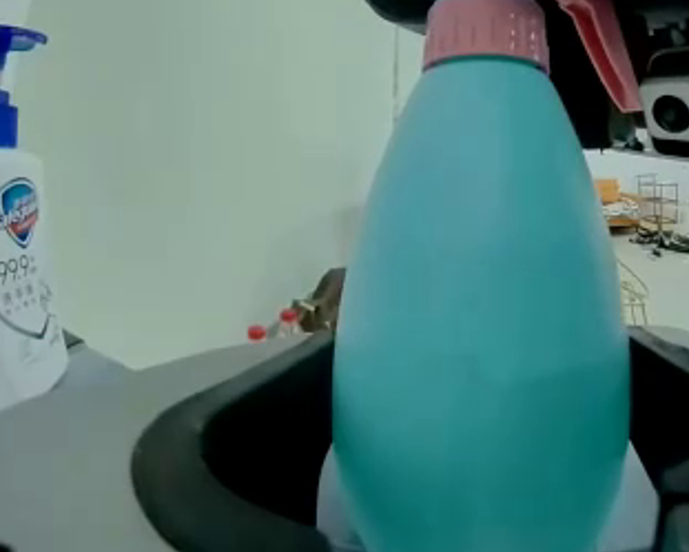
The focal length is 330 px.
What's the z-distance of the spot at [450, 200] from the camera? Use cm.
The spot at [450, 200] sits about 7 centimetres away.
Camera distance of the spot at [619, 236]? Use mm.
Estimated at 2945 millimetres.
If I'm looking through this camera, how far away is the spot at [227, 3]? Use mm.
About 583 millimetres from the camera.
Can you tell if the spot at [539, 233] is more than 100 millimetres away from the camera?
No.
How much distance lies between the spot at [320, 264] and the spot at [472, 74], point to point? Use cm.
About 110 centimetres, straight-line.
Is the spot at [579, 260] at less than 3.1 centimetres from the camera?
No.
